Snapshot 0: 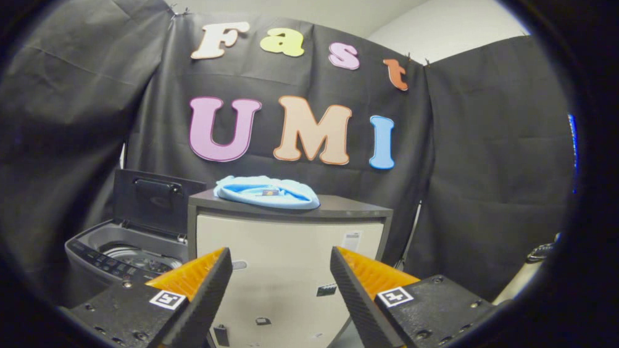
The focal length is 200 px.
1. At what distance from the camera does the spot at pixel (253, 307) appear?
Roughly 28.9cm.
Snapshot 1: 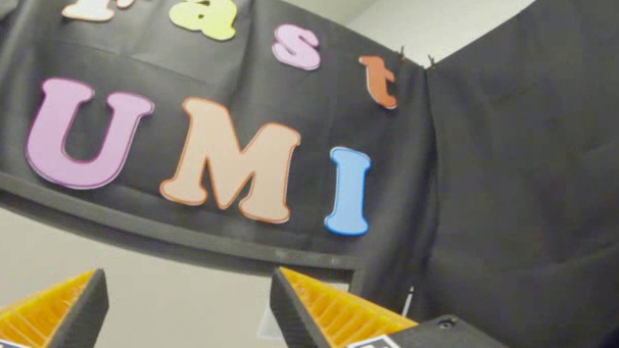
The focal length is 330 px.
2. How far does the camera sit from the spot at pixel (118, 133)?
Roughly 51.5cm.
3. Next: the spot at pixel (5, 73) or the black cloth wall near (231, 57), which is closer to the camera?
The spot at pixel (5, 73).
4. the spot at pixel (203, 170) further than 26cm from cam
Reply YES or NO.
YES.
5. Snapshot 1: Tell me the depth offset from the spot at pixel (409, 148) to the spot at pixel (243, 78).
Roughly -22.0cm.
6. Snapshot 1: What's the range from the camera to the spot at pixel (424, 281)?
Roughly 84.6cm.
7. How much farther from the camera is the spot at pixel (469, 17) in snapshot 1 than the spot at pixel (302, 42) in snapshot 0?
38.8cm.
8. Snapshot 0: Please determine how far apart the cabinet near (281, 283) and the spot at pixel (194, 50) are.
Roughly 106.4cm.
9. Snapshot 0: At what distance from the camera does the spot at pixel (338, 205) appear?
Roughly 40.5cm.
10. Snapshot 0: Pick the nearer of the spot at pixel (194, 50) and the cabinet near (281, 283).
The cabinet near (281, 283).
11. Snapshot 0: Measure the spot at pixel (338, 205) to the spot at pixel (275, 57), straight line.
Roughly 79.1cm.
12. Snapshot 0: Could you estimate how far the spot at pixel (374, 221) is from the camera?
Roughly 36.3cm.
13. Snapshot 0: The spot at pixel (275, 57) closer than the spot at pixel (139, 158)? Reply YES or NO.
NO.
